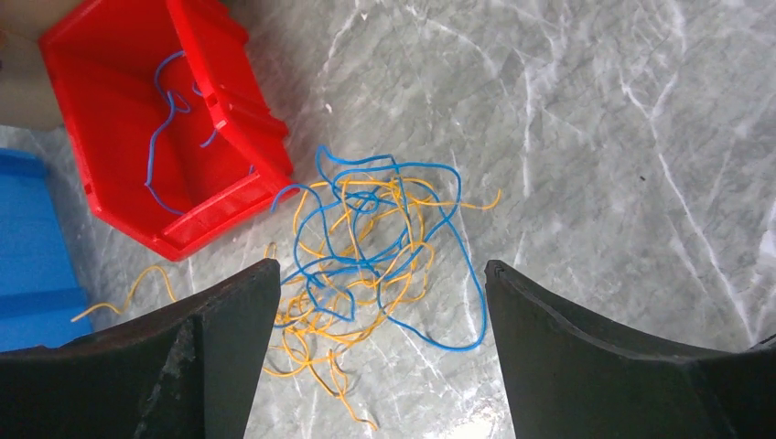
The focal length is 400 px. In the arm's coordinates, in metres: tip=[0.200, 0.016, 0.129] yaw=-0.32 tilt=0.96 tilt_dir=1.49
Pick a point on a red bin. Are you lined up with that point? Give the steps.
Red bin: pixel (206, 180)
Spot straight below the gripper: (448, 254)
Offset right in the image ~ -0.199 m
Offset up in the image ~ 0.058 m
Image right, in the arm's axes = (cos(yaw), sin(yaw)) = (cos(-0.32), sin(-0.32)) = (0.949, -0.315)
Image up, in the arm's axes = (-sin(yaw), cos(yaw)) = (0.315, 0.949)
Move = offset right * image right + offset up * image up = -0.199 * (0.949, -0.315) + 0.058 * (0.315, 0.949) = (-0.171, 0.118) m
New position = tip + move = (0.200, 0.016) + (-0.171, 0.118) = (0.029, 0.134) m
Length of the move = sqrt((-0.171)**2 + 0.118**2) = 0.208 m
Lined up (within 0.02 m)? 0.208 >= 0.02, so no
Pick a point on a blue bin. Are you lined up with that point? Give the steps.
Blue bin: pixel (41, 293)
Spot straight below the gripper: (448, 254)
Offset right in the image ~ -0.336 m
Offset up in the image ~ -0.035 m
Image right, in the arm's axes = (cos(yaw), sin(yaw)) = (cos(-0.32), sin(-0.32)) = (0.949, -0.315)
Image up, in the arm's axes = (-sin(yaw), cos(yaw)) = (0.315, 0.949)
Move = offset right * image right + offset up * image up = -0.336 * (0.949, -0.315) + (-0.035) * (0.315, 0.949) = (-0.330, 0.073) m
New position = tip + move = (0.200, 0.016) + (-0.330, 0.073) = (-0.130, 0.089) m
Length of the move = sqrt((-0.330)**2 + 0.073**2) = 0.338 m
Lined up (within 0.02 m)? 0.338 >= 0.02, so no
